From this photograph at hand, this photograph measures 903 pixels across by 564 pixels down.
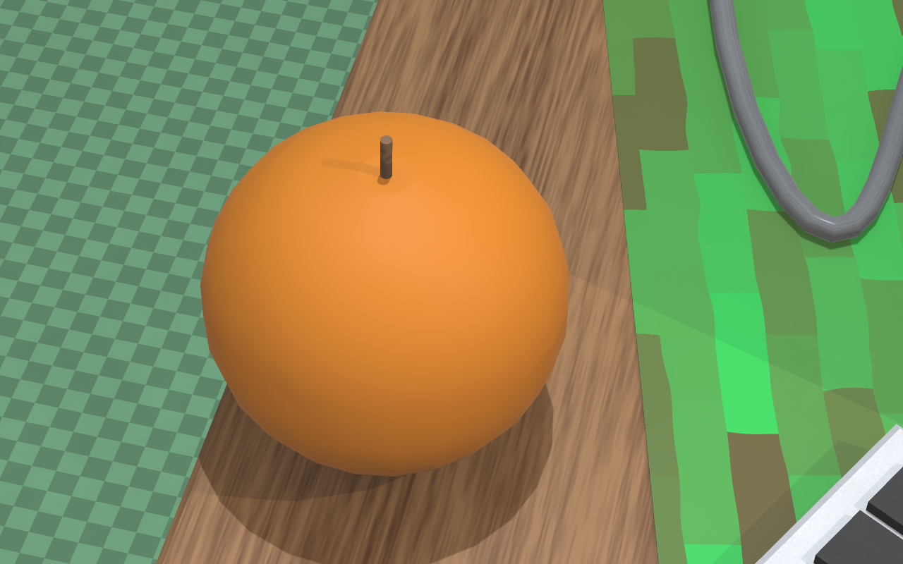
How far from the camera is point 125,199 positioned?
5.592ft

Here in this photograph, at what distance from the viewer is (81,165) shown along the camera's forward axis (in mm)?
1728

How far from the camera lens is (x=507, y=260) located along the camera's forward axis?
1.499 ft

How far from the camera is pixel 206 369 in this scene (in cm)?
159.6

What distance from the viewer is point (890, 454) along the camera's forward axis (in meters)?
0.488

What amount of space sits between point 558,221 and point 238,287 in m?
0.118

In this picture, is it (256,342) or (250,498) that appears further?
(250,498)

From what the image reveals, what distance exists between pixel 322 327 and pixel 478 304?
1.26 inches

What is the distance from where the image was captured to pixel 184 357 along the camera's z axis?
5.258 feet

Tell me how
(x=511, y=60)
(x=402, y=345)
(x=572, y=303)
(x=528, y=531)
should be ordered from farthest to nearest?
(x=511, y=60) → (x=572, y=303) → (x=528, y=531) → (x=402, y=345)

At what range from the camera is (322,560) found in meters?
0.483

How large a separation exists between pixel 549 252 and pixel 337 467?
0.065 meters

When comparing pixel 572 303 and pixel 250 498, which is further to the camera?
pixel 572 303

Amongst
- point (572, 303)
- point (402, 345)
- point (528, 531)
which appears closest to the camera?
point (402, 345)

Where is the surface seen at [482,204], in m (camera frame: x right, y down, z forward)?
(0.007, -0.016, 0.459)

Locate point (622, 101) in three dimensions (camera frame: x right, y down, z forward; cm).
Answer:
(4.5, -4.7, 58.1)

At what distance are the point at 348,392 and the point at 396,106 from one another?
144 mm

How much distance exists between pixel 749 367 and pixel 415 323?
10.8 centimetres

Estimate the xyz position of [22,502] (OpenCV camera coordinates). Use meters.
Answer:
(-0.294, 0.151, 1.514)

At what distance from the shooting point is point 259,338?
45.6cm

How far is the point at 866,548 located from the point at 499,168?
0.112 meters

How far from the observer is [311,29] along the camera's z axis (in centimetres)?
183.8
